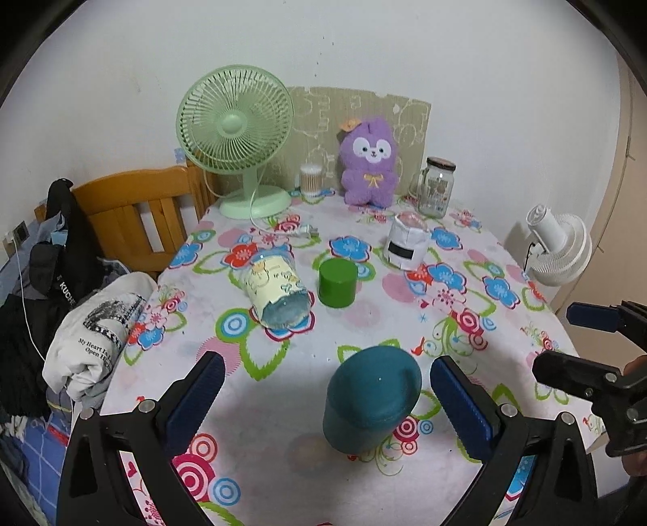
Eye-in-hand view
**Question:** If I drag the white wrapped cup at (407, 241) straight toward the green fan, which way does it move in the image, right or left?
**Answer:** left

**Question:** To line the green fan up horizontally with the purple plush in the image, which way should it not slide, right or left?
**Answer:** left

